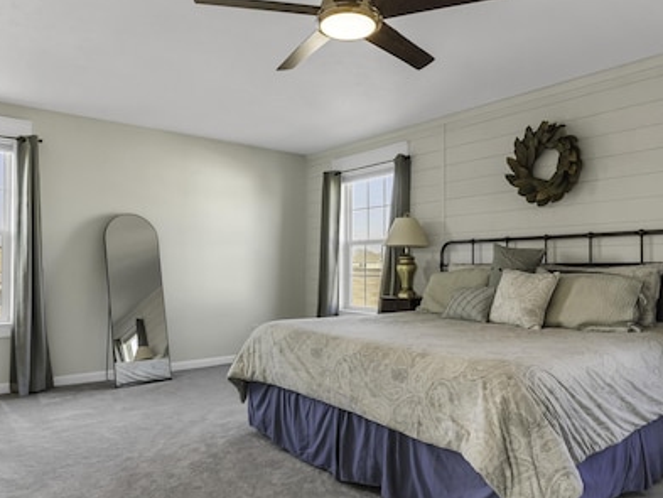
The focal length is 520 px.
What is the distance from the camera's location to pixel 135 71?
3.74 m

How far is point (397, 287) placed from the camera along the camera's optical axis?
5.11 metres

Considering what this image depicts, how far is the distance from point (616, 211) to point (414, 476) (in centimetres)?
255

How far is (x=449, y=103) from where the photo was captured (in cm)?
458

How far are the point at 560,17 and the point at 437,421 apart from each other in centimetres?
237

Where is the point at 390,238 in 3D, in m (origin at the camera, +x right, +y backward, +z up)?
(0.53, -4.83, 0.09)

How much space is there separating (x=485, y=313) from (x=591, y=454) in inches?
59.2

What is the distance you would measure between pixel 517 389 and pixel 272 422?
173 centimetres

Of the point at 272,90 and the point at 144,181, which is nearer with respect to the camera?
the point at 272,90

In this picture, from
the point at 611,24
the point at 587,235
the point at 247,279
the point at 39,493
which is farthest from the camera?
the point at 247,279

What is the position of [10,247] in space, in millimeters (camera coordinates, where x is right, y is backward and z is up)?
(-2839, -4433, 14)

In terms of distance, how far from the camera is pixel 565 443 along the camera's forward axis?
2.01 meters

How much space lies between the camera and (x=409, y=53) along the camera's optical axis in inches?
104

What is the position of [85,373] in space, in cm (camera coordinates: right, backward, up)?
(-233, -474, -118)

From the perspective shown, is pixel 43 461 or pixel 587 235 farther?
pixel 587 235

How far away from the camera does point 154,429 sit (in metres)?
3.43

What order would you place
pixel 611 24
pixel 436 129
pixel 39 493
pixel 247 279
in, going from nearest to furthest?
pixel 39 493 < pixel 611 24 < pixel 436 129 < pixel 247 279

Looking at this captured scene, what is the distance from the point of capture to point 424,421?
2249 millimetres

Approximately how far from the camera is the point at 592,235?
3894mm

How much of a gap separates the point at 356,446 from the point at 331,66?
2541mm

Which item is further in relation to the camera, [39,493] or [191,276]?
[191,276]

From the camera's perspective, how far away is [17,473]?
2647 mm

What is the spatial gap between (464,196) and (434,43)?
1.70 meters
